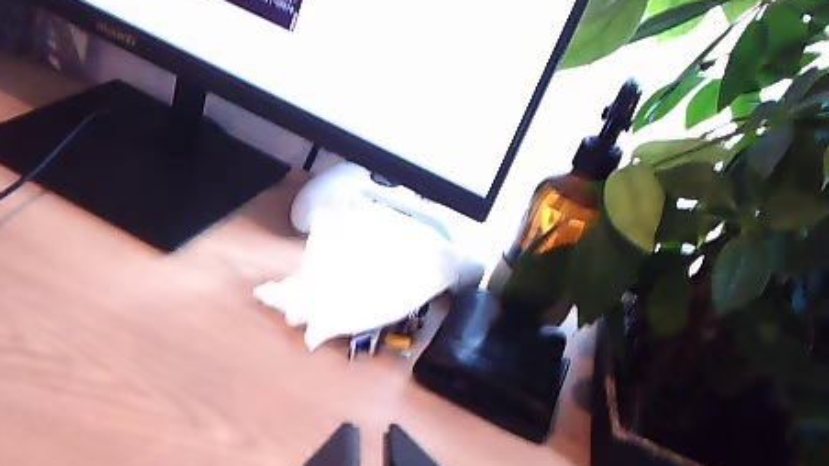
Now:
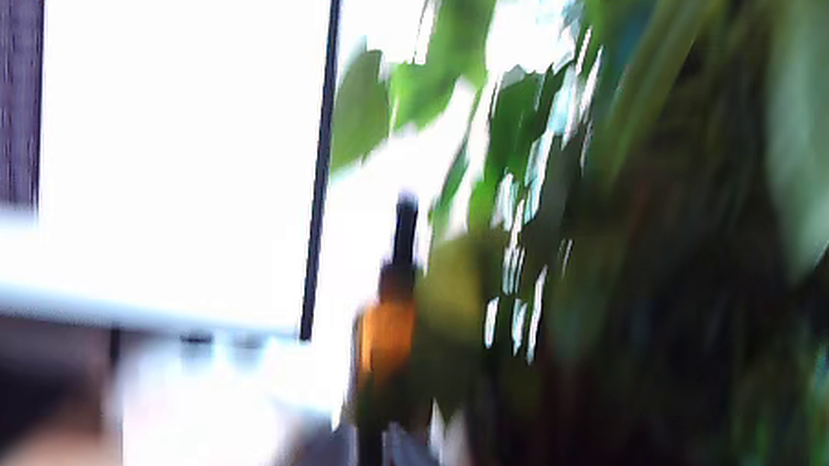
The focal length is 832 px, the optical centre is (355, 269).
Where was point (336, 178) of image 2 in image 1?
[562, 73]
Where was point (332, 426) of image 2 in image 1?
[481, 282]
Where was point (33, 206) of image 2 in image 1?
[291, 25]
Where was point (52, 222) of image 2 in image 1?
[301, 41]
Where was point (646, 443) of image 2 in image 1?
[764, 395]
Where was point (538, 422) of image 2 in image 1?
[669, 345]
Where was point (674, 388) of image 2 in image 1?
[809, 361]
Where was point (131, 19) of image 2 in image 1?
out of view
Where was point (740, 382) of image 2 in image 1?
out of view
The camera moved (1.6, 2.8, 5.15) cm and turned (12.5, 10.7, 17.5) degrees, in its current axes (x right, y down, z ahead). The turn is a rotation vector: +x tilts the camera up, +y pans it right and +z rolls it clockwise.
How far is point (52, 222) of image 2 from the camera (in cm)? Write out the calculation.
Match in image 1: (301, 41)
Lens distortion: small
Corrected for the turn = (301, 41) rotated by (-12.5, -10.7, -17.5) degrees = (108, 271)
Disparity in x = 108 - 52 = 56 px
Pixels from centre = 108 - 355 = -247 px
Depth = (focal length × move right - pixels from centre × move ahead) / disparity = (832 × 1.6 - (-247) × 5.15) / 56 = (1331.2 - (-1272.05)) / 56 = 2603.25 / 56 = 46.5 cm
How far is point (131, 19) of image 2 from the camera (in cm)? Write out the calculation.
Match in image 1: out of view, so can't triangulate
Depth by eye ≈ 44.3 cm
